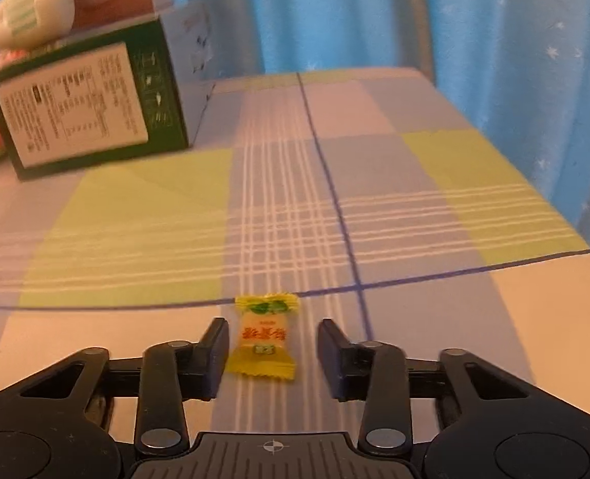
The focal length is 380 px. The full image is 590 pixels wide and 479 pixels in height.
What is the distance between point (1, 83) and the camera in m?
0.27

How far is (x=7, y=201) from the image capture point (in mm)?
307

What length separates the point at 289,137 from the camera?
0.34 metres

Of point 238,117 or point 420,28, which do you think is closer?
point 238,117

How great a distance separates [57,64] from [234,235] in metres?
0.23

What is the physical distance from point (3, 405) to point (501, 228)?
0.848ft

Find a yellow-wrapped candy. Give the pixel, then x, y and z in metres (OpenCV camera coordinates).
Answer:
(266, 337), at (-0.013, 0.045, 0.173)

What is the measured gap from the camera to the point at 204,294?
0.671ft

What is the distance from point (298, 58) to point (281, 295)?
53.4 cm

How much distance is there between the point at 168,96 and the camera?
30.2 centimetres

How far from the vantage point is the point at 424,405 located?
0.13m

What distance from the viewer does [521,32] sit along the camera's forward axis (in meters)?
0.46

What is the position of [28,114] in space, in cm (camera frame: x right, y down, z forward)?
(-25.5, -12.1, 29.1)

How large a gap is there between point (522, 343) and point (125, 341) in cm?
20.3

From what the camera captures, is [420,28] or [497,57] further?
[497,57]

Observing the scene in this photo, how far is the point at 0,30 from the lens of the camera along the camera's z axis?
250 millimetres

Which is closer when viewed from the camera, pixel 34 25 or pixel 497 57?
pixel 34 25

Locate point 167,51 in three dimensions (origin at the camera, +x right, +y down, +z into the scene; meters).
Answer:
(-0.103, -0.156, 0.278)
